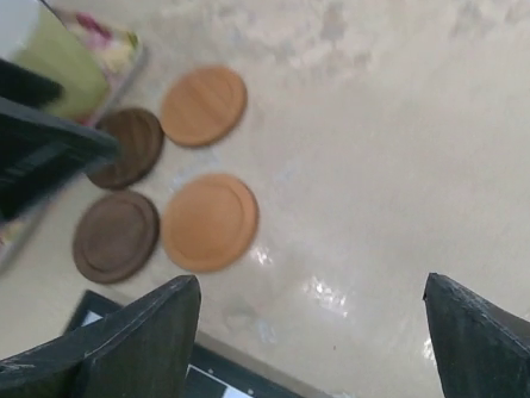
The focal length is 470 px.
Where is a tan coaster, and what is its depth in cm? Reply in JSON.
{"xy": [211, 216], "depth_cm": 40.8}
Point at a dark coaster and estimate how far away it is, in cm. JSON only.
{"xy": [136, 129], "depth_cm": 46.3}
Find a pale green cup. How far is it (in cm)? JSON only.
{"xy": [10, 24], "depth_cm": 41.2}
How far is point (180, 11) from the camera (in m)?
0.511
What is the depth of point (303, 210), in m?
0.392
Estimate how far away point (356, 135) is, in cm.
40.2
